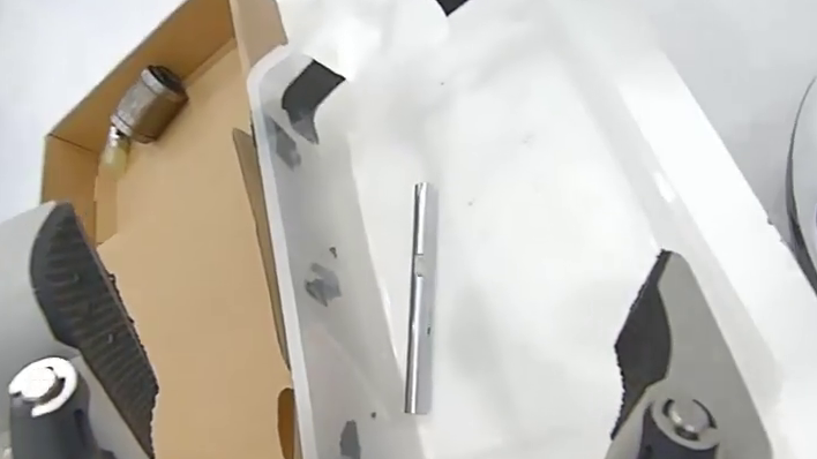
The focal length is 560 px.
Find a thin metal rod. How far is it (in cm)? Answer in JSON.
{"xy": [424, 295], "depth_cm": 35.3}
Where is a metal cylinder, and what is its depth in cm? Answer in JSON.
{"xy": [147, 110], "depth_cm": 58.0}
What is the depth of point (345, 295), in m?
0.353
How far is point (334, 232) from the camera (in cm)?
37.4
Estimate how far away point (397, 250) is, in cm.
38.4
